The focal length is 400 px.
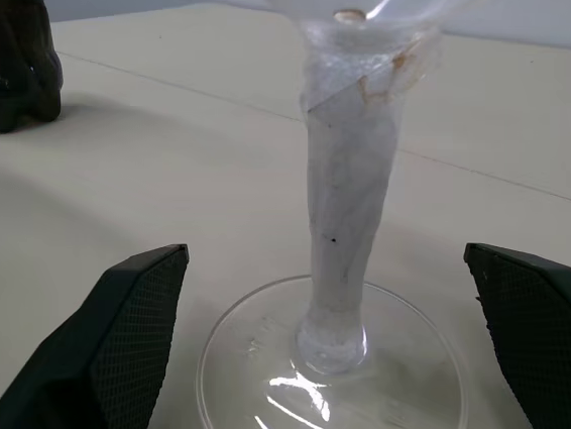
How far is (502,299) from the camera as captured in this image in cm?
8.5

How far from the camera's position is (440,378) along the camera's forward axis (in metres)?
0.113

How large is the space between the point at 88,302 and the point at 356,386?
0.077 m

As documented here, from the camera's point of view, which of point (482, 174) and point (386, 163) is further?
point (482, 174)

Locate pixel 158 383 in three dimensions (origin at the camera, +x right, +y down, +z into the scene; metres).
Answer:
(-0.026, 0.034, 0.079)

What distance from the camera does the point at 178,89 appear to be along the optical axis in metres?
0.353

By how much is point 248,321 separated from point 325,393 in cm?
3.4

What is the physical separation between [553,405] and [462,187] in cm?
15.9

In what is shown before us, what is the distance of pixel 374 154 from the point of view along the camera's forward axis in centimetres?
7.2

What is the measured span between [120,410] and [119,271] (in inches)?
0.96

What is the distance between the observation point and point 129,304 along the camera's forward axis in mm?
67

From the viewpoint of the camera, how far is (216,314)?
0.132 m

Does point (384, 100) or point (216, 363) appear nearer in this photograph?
point (384, 100)

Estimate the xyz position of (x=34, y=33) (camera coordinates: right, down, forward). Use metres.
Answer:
(-0.157, -0.113, 0.247)

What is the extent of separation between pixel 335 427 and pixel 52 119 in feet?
0.910

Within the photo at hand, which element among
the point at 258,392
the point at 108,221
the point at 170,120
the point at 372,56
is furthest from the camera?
the point at 170,120

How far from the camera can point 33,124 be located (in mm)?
283

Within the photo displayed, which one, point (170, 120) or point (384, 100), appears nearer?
point (384, 100)

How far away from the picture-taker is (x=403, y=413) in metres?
0.105

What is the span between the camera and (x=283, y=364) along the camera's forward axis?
11.6 centimetres

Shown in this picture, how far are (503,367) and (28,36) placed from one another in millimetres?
297

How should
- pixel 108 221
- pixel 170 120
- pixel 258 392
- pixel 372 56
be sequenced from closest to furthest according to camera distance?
1. pixel 372 56
2. pixel 258 392
3. pixel 108 221
4. pixel 170 120

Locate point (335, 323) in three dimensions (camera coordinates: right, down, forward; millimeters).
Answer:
(14, 30, 109)
